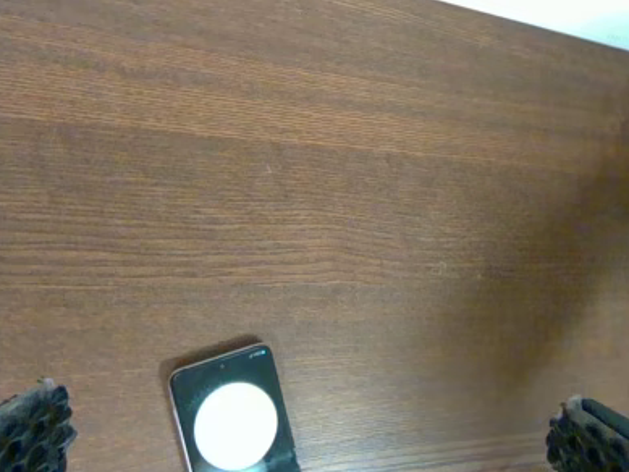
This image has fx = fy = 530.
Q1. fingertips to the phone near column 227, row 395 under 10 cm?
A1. No

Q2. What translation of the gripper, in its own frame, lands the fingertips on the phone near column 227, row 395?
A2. Left: 6.3 cm, then down: 17.6 cm, then forward: 19.6 cm

